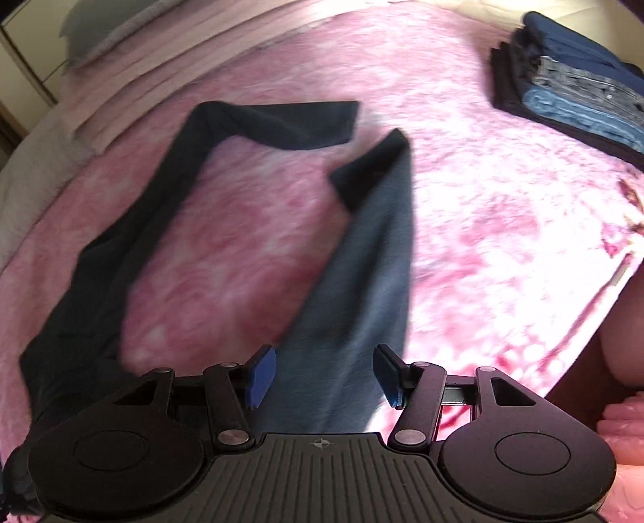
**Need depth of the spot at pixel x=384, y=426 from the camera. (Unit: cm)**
From the lens, the spot at pixel x=384, y=426 is about 22.2 cm away.

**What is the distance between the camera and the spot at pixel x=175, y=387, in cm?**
Seen from the camera, the spot at pixel x=175, y=387 lies at a depth of 8.0 cm.

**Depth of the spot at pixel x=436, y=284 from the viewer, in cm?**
Measured from the camera, the spot at pixel x=436, y=284 is 28.4 cm away.

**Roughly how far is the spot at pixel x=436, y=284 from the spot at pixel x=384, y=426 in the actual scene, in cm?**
The straight-line distance between the spot at pixel x=436, y=284 and the spot at pixel x=384, y=426 is 14.7 cm.

